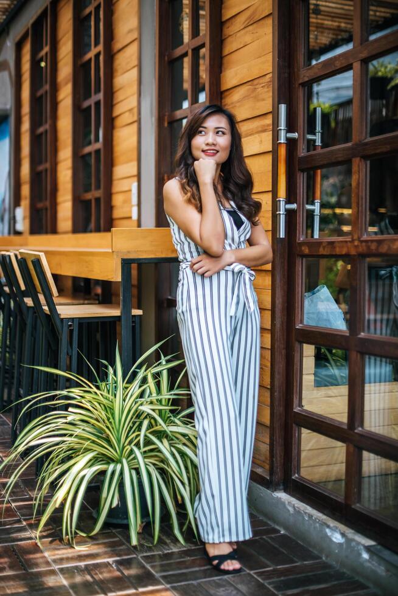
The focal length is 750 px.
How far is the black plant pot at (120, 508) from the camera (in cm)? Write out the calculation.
Endpoints: (142, 483), (106, 524)
Actual size ≈ 22.5 cm
Size in the image = √((142 - 106)² + (524 - 483)²) = 55 px
Distance from the camera = focal length × actual size / size in the image = 750 × 22.5 / 55 = 306.8 cm
